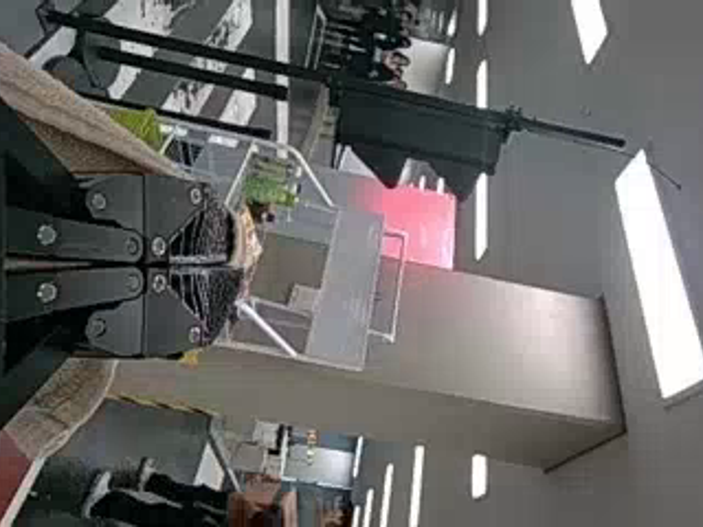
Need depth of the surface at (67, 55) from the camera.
It's about 211.7 cm away.
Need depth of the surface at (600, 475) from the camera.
It's about 215.3 cm away.
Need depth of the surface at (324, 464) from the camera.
It's about 1059.5 cm away.
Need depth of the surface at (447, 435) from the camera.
It's about 246.8 cm away.
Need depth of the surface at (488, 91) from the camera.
It's about 644.8 cm away.
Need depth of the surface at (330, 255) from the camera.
It's about 184.0 cm away.
